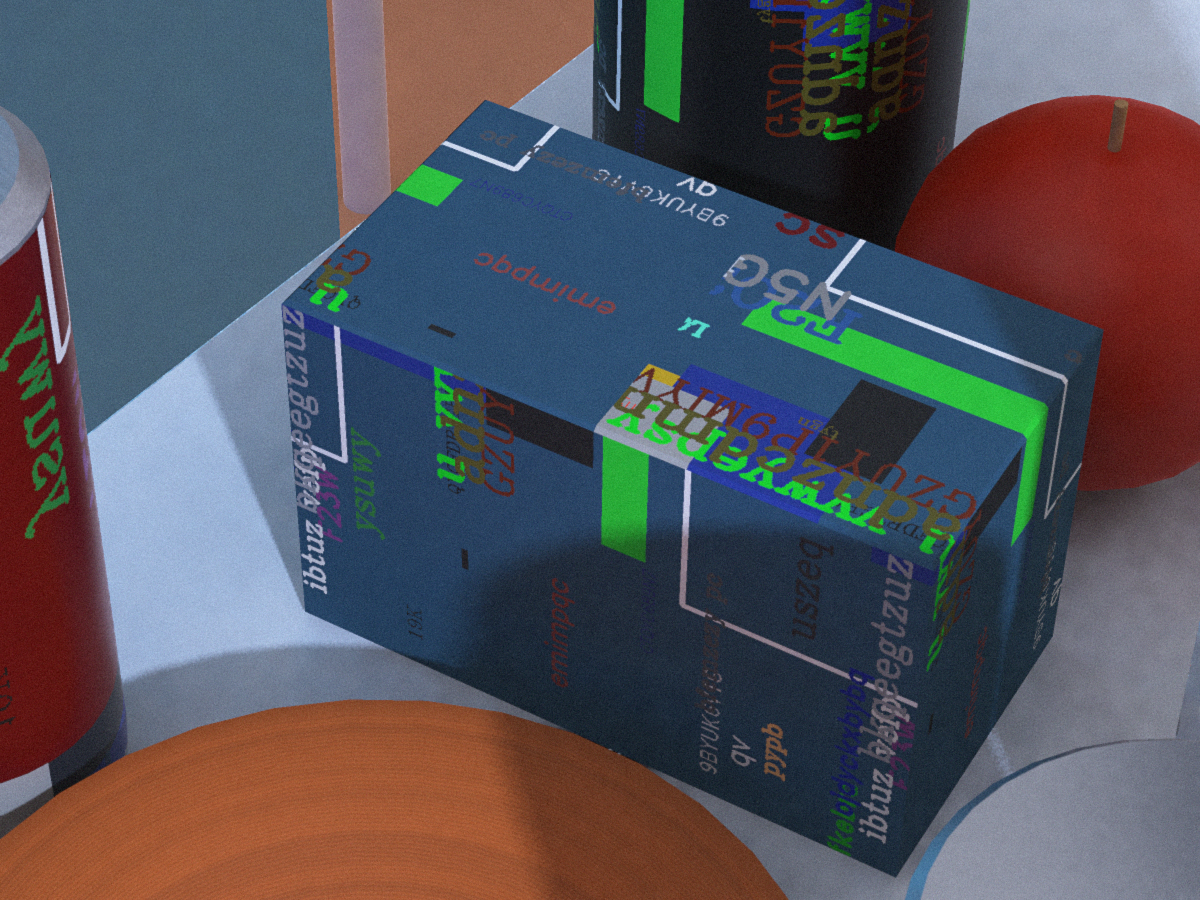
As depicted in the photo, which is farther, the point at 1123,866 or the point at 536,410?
the point at 536,410

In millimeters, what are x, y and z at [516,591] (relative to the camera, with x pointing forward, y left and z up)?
(542, 14, -25)

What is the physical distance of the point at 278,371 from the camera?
628 millimetres

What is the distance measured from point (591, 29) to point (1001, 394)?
146.1cm

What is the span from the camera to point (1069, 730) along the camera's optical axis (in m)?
0.562

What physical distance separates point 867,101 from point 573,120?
11.0cm

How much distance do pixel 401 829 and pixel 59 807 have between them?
0.057 m

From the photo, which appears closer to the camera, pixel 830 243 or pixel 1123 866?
pixel 1123 866

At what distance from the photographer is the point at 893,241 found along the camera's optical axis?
24.58 inches

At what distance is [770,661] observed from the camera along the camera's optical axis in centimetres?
51.8

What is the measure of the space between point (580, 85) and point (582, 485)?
20.2 centimetres

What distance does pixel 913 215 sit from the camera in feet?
1.928

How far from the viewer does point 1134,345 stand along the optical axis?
0.558 meters

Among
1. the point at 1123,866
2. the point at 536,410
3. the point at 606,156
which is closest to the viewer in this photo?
the point at 1123,866

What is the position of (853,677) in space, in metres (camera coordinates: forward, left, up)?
(0.509, -0.041, -0.037)

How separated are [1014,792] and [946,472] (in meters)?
0.121

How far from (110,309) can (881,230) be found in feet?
1.714

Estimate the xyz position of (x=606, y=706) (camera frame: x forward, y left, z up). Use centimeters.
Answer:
(54.9, -0.1, -4.5)

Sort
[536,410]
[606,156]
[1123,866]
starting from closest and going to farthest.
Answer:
[1123,866]
[536,410]
[606,156]

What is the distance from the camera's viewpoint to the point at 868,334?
0.522 m

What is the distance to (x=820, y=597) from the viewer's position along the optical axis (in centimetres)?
50.1

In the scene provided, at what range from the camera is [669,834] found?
1.707 feet
